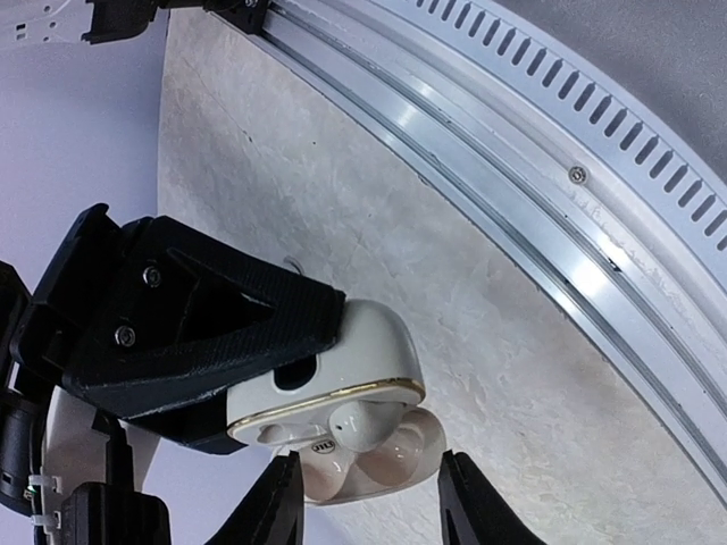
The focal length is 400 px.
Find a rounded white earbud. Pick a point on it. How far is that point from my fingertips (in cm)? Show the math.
Where the fingertips would meet: pixel (369, 471), depth ≈ 9.4 cm
Rounded white earbud: pixel (359, 425), depth ≈ 9.0 cm
Forward = object depth − fingertip depth = 9.0 − 9.4 = -0.4 cm
Right of the fingertips ≈ -0.2 cm
Down from the fingertips ≈ -1.5 cm
Total distance = √(forward² + right² + down²) = √((-0.4)² + (-0.2)² + (-1.5)²) = 1.6 cm
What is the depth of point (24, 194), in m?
0.514
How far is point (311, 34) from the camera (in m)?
0.287
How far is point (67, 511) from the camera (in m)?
0.088
